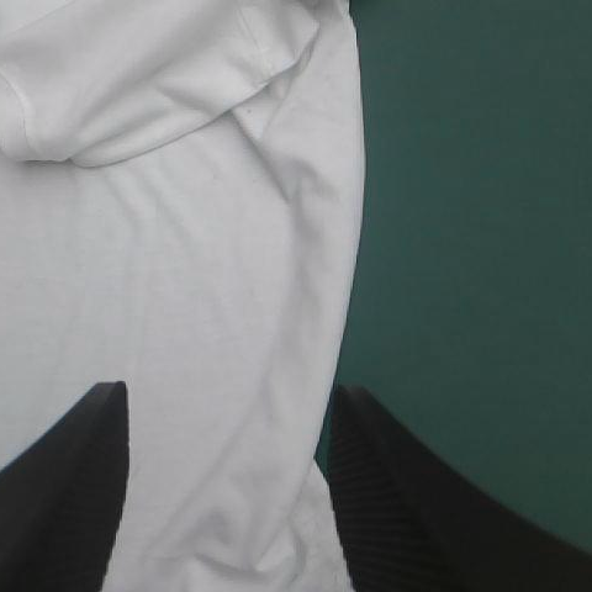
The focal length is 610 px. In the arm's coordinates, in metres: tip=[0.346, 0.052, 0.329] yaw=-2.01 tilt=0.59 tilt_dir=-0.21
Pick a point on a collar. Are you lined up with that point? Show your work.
Collar: at (0, 112)
Going straight down, the gripper lands at: (283, 410)
Error right in the picture ~ -0.173 m
Error up in the picture ~ 0.177 m
Picture right, in the arm's axes = (cos(yaw), sin(yaw)) = (cos(-2.01), sin(-2.01)) = (-0.425, -0.905)
Picture up, in the arm's axes = (-sin(yaw), cos(yaw)) = (0.905, -0.425)
Move = error right * picture right + error up * picture up = -0.173 * (-0.425, -0.905) + 0.177 * (0.905, -0.425) = (0.234, 0.081) m
Goal = tip + move = (0.346, 0.052) + (0.234, 0.081) = (0.580, 0.133) m
Distance to move = sqrt(0.234**2 + 0.081**2) = 0.248 m
Lined up (within 0.02 m)? 0.248 >= 0.02, so no
